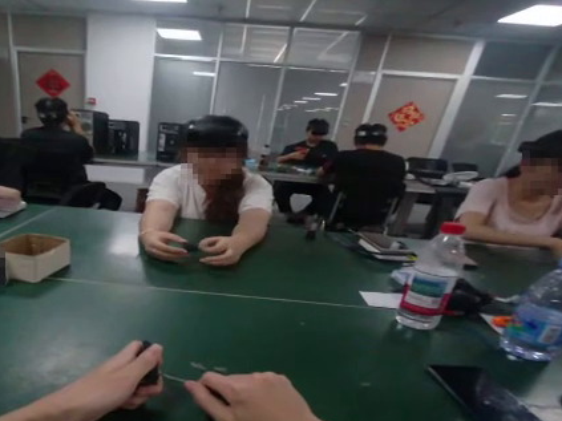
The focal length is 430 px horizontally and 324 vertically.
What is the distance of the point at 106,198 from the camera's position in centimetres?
355.9

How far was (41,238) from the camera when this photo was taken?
0.797 meters

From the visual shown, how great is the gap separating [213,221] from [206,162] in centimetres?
24.1

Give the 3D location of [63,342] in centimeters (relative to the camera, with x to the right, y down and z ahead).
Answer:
(-29.8, 24.0, 51.5)

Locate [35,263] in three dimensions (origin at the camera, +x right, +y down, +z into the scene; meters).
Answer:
(-0.435, 0.120, 0.677)

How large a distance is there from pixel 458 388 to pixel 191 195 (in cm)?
102.2

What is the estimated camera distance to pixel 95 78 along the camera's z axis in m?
6.614

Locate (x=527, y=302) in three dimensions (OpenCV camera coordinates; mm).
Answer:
(348, 182, 691)

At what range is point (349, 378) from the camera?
531 millimetres

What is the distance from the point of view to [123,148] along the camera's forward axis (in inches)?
160.71

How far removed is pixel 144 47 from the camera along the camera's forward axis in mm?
6278

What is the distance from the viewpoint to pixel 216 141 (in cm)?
128.2

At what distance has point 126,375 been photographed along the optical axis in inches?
14.37

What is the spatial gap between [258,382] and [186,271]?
0.509 metres

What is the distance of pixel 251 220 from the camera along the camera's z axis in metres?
1.182
